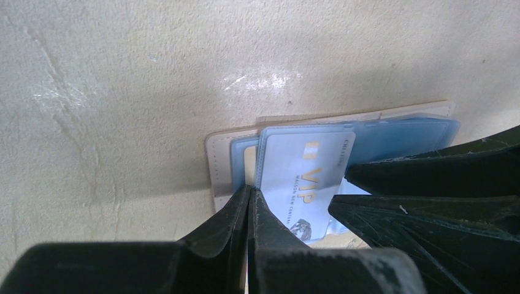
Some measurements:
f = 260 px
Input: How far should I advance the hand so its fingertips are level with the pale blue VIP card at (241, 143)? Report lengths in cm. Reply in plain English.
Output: Roughly 1.4 cm ahead of the tips.
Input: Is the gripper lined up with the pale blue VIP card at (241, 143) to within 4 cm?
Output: Yep.
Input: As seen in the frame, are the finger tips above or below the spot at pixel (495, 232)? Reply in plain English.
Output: The finger tips appear above the spot at pixel (495, 232) in the frame.
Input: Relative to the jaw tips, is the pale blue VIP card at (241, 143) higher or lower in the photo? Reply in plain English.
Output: In the photo, the pale blue VIP card at (241, 143) appears higher than the jaw tips.
